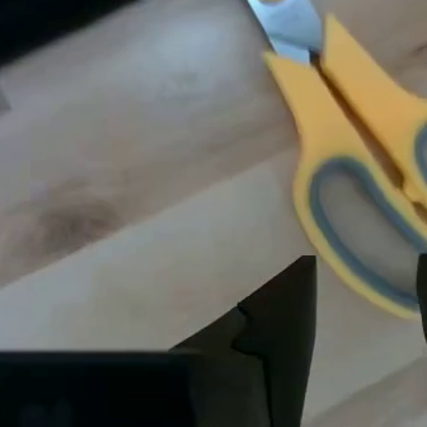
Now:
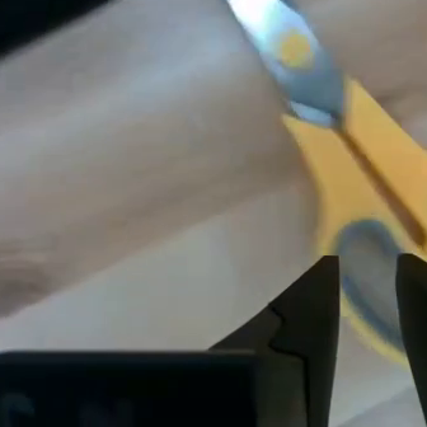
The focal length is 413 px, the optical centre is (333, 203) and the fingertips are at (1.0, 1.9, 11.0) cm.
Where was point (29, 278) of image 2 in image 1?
[96, 215]
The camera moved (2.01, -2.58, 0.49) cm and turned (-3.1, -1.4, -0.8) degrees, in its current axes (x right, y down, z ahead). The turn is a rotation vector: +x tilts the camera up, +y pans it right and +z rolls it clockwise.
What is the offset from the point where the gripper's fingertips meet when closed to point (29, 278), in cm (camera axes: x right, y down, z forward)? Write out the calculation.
Same point in image 1: (96, 215)
Lens distortion: small
Without the rotation = (96, 215) rotated by (3.1, 1.4, 0.8) degrees = (109, 189)
Parallax in y = 189 - 278 = -89 px
Pixels from centre = 189 - 203 = -14 px
Depth = (focal length * move down - pixels from centre * move ahead) / parallax = (413 * (-2.58) - (-14) * 0.49) / (-89) = (-1065.54 - (-6.86)) / (-89) = -1058.68 / (-89) = 11.9 cm
Right of the camera = (x - centre x) * depth / focal length = (29 - 333) * 11.9 / 413 = -8.8 cm
Down from the camera = (y - centre y) * depth / focal length = (278 - 203) * 11.9 / 413 = 2.2 cm
From the fingertips = (right, down, depth) - fingertips = (-8.8, 2.2, 11.9) - (1.0, 1.9, 11.0) = (-9.8, 0.3, 0.9) cm
Would closing now pinch that exact spot? no
